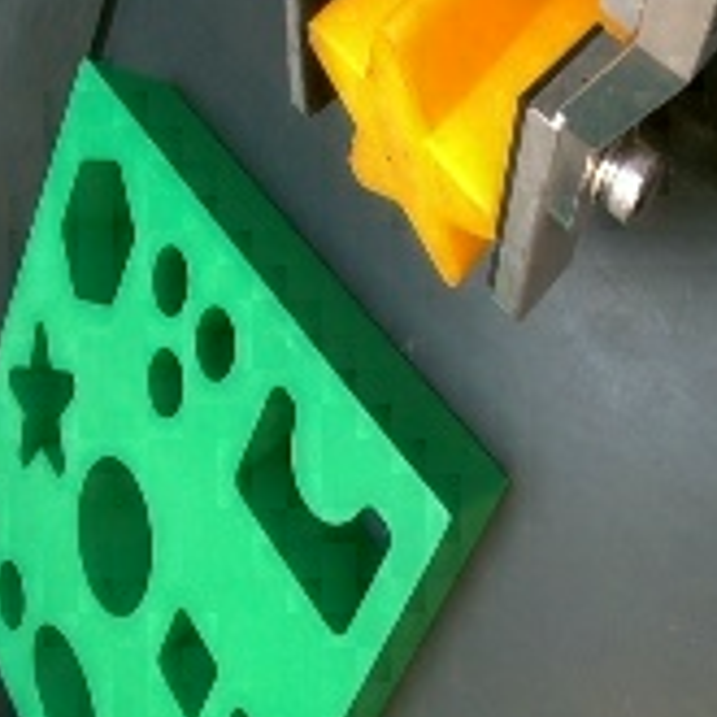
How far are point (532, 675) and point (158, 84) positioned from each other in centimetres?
26.2

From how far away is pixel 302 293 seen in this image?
0.861 ft

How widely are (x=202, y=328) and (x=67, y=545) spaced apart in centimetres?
11.8

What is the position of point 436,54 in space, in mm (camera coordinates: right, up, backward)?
(14, 42, -123)

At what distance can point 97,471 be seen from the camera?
319 millimetres

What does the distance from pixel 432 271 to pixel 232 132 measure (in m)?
0.12

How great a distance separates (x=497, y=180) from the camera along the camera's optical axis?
12.4 centimetres

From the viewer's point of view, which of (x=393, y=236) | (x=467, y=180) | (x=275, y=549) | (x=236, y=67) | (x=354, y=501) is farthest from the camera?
(x=236, y=67)

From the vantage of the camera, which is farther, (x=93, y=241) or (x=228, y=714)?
(x=93, y=241)

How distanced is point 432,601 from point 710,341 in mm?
117

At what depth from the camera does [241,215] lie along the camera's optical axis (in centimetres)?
28.1

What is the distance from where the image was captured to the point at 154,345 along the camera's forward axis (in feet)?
0.94

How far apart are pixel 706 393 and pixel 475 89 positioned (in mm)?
131

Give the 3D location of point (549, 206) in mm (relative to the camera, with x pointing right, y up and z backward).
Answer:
(32, 19, -111)

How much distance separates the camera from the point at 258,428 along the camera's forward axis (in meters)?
0.26

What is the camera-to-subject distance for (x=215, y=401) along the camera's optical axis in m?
0.27

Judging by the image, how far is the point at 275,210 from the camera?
306mm

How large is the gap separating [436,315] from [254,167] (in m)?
0.11

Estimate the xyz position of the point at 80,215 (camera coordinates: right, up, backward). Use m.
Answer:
(-0.132, 0.052, -0.325)

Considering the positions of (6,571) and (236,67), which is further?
(6,571)

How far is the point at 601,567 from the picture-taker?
23.6 centimetres

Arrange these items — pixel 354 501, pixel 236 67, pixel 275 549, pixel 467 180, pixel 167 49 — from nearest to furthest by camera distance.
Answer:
pixel 467 180 < pixel 354 501 < pixel 275 549 < pixel 236 67 < pixel 167 49

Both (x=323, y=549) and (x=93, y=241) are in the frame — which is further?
(x=93, y=241)
